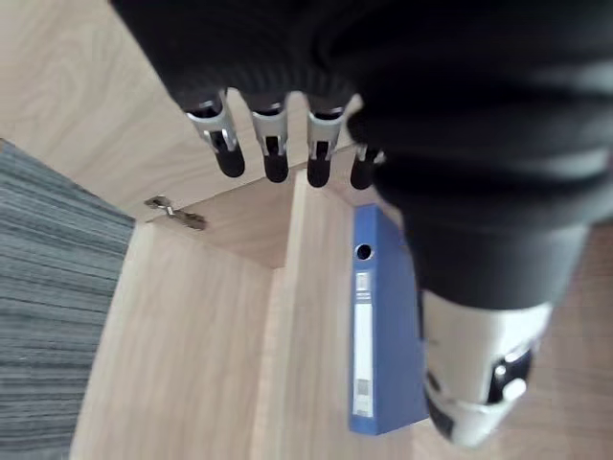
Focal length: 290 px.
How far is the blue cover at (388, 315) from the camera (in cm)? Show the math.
Physical size ≈ 25.9 cm
Edges: (388, 218), (388, 431)
Size in pixels = 431 - 218 = 213 px
Distance from the camera = focal length · physical size / size in pixels = 290 · 25.9 / 213 = 35.3 cm
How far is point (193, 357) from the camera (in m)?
0.562
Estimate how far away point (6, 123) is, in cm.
35.7
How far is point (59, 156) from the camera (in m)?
0.396
